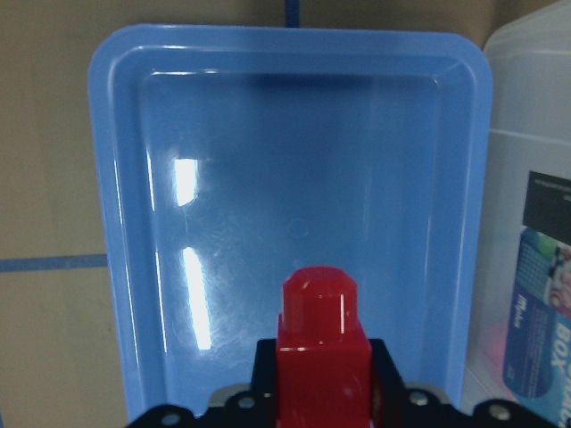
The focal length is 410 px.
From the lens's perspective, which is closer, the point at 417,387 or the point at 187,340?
the point at 417,387

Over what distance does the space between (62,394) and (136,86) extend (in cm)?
24.2

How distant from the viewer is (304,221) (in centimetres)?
31.5

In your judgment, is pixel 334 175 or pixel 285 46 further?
pixel 334 175

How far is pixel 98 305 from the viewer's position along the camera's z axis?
30.9cm

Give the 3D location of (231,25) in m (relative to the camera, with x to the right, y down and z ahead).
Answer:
(-0.038, -0.127, 0.276)

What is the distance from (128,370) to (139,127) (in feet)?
0.559

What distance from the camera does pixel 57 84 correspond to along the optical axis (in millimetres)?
268

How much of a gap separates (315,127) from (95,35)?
0.515 feet

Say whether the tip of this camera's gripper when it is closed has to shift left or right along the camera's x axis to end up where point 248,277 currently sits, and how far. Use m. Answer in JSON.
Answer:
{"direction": "left", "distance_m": 0.043}

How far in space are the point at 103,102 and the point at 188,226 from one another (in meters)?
0.101

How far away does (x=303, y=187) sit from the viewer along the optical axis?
12.17 inches

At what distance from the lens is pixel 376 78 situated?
29.7 cm

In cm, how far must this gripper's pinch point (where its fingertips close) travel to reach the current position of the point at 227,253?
16.6

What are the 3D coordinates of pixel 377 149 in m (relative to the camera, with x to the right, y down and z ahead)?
(0.067, -0.050, 0.310)

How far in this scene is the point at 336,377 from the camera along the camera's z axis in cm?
14.1

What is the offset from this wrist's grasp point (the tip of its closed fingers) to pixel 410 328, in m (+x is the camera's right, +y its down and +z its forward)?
(0.092, 0.038, 0.191)

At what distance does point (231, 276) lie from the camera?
31.8 cm

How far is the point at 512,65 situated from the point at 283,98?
155 millimetres

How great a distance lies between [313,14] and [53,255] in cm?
24.9

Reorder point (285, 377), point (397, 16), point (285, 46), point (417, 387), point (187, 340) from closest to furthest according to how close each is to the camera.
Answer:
point (417, 387) → point (285, 377) → point (285, 46) → point (397, 16) → point (187, 340)

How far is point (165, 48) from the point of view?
25.0 centimetres

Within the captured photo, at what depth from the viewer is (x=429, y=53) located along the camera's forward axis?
27.1 centimetres

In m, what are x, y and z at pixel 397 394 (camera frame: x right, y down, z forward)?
(0.031, 0.050, 0.117)

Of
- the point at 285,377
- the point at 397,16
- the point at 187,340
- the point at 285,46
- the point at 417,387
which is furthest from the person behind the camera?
the point at 187,340

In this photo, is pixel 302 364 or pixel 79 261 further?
pixel 79 261

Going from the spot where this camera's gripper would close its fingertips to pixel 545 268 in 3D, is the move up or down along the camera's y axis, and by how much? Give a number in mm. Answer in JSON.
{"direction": "up", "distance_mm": 26}
